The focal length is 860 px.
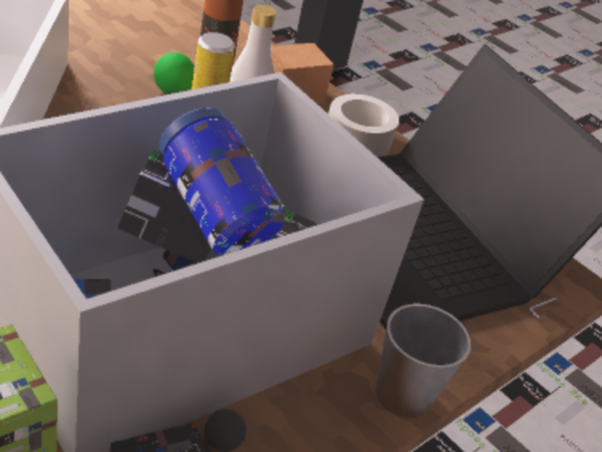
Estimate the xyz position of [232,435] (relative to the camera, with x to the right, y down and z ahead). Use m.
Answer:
(-0.067, 0.207, 0.839)

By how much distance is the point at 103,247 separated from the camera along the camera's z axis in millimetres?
1016

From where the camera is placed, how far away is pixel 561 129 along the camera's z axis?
114.9cm

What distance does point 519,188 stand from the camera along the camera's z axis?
1.174 m

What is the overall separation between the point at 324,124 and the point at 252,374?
29.0cm

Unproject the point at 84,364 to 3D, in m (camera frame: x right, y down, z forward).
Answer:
(-0.185, 0.118, 0.721)

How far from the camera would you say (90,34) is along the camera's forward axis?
1.457 meters

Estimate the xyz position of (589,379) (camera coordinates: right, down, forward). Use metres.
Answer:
(0.802, 0.426, 2.406)

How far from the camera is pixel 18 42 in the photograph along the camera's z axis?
1.340 meters

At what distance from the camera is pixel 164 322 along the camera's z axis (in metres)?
0.752

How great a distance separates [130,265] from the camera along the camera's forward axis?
3.419ft

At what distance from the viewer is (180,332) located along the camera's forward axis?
77.5cm

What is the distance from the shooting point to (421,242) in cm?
117.1
